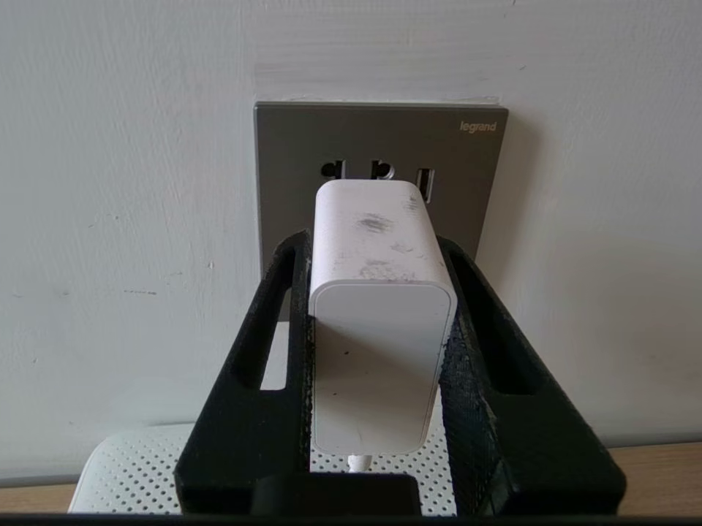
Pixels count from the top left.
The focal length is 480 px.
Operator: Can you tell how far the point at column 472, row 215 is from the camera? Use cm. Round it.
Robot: 19
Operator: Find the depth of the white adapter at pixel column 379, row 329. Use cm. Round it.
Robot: 10
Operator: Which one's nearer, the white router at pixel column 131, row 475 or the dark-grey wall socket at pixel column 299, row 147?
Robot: dark-grey wall socket
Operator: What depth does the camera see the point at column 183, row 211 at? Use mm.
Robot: 177
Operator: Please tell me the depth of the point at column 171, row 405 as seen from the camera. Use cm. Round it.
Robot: 22
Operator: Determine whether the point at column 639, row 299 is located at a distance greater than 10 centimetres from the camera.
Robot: Yes.
